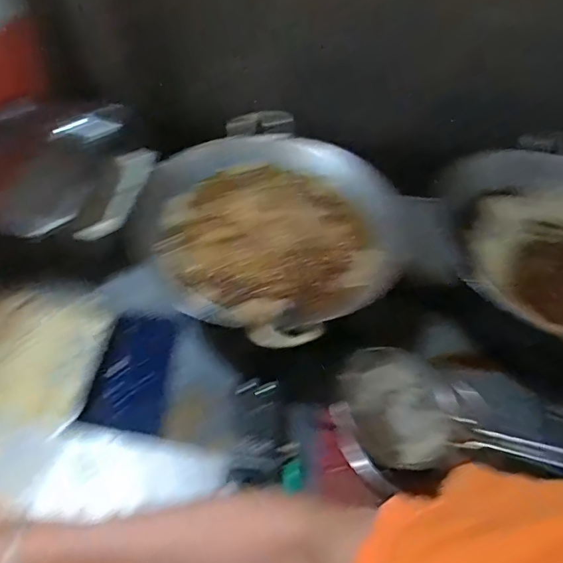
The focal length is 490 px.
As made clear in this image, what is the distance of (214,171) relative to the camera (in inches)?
38.73

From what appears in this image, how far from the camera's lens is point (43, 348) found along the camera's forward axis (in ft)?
2.853

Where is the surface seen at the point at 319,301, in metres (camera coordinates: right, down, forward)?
(0.061, 0.033, 0.845)

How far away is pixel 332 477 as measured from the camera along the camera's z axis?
0.871m

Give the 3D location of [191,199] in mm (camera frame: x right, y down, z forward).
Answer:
(-188, -170, 997)

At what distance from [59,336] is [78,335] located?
3.4 cm

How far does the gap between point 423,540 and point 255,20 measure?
993 millimetres

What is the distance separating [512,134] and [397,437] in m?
0.550

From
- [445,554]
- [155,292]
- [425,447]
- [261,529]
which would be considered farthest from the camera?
[155,292]

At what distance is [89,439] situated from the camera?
2.209 ft

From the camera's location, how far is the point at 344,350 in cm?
91.4

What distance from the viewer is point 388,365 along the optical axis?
917 millimetres

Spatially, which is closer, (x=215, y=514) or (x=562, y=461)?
(x=215, y=514)

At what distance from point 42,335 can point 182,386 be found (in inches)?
10.86

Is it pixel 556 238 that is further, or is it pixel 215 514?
pixel 556 238

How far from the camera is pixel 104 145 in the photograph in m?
1.076

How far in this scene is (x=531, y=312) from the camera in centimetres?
86.0

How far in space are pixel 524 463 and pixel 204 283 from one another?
0.579 metres

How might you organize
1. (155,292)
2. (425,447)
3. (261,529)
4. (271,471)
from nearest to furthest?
(261,529), (271,471), (425,447), (155,292)

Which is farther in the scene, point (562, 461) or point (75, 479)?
point (562, 461)

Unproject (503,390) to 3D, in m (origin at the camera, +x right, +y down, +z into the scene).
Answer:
(0.381, 0.187, 0.895)

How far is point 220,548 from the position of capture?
39.6 centimetres

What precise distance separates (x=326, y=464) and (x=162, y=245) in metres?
0.475
